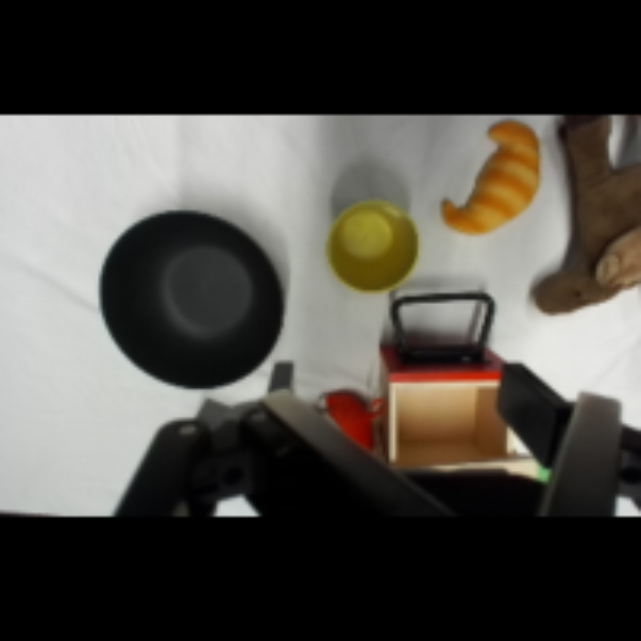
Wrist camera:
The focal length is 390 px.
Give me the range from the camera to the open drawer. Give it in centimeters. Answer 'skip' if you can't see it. Roughly 46.4 centimeters
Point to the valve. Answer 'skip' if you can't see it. skip
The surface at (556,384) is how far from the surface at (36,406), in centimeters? Roughly 63.5 centimeters
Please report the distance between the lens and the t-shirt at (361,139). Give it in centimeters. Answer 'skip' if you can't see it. skip
